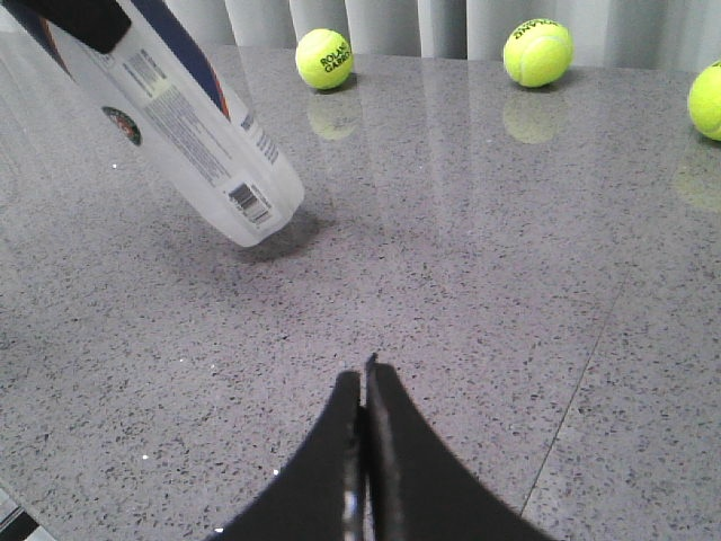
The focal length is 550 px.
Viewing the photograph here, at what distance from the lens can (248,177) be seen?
37.2 centimetres

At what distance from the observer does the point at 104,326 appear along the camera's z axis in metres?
0.375

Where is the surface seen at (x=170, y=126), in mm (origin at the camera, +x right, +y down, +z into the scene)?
(-113, -79, 339)

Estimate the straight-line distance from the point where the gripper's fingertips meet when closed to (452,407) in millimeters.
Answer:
178

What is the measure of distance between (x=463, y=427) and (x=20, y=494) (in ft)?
0.731

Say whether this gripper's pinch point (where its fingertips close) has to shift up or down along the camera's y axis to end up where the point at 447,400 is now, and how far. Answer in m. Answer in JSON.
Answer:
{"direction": "down", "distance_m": 0.042}

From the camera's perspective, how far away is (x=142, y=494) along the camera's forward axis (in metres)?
0.269

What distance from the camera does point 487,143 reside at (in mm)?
507

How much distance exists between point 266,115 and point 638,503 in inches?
21.00

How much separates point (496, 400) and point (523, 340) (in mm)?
45

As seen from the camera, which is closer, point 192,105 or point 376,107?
point 192,105

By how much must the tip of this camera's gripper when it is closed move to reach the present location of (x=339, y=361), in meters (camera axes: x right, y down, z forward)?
(-0.013, 0.028, 0.203)

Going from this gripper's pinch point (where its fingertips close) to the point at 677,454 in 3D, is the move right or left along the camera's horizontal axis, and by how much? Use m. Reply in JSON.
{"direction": "right", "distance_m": 0.139}

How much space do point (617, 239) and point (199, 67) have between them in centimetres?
29.1

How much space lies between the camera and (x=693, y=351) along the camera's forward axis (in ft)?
0.957

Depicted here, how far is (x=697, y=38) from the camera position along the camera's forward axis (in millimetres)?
567

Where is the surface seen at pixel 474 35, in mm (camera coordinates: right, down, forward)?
(142, -267, 673)

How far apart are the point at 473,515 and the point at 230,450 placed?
0.240m

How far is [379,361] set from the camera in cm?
31.5

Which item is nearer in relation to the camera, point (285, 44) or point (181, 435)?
point (181, 435)

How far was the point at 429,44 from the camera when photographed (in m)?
0.719

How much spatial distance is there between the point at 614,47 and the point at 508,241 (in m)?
0.350

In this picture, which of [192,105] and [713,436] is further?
[192,105]

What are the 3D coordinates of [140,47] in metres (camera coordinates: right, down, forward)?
(-0.121, -0.117, 0.314)

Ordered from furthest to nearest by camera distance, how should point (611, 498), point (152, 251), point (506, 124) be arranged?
point (506, 124), point (152, 251), point (611, 498)

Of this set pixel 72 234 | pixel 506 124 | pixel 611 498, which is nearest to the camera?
pixel 611 498

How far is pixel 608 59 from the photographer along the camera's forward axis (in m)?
0.610
